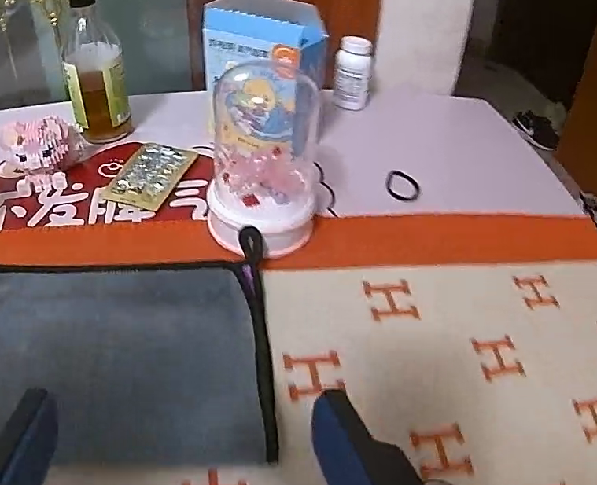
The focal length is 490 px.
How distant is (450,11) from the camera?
2.235 ft

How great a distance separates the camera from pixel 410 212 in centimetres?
53.3

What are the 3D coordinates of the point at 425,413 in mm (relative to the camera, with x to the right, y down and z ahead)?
(107, 133, 360)

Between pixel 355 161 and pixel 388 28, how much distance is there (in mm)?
258

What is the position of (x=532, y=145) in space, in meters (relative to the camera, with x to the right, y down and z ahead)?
(1.209, -0.487, 2.206)

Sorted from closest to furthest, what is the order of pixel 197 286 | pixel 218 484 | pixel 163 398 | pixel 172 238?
pixel 218 484
pixel 163 398
pixel 197 286
pixel 172 238

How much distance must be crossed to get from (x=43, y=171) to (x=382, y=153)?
0.42 metres

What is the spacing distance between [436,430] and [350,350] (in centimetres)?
9.9

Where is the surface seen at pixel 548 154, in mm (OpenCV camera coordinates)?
(1280, -442, 2166)

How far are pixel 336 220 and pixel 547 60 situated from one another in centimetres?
283.9

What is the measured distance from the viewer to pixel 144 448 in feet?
0.97

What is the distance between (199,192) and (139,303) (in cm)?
17.3

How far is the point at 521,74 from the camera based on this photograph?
2.90m

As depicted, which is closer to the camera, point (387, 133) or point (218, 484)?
point (218, 484)

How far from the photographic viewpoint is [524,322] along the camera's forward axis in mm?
438

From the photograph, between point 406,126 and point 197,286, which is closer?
point 197,286

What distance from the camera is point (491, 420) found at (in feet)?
1.18

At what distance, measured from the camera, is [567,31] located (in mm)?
2325

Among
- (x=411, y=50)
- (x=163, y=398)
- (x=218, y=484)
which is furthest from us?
(x=411, y=50)

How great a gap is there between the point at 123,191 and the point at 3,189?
15.8 centimetres

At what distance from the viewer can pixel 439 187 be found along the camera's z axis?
1.890 ft

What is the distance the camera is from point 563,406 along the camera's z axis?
1.231 ft

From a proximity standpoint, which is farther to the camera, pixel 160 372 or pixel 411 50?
pixel 411 50
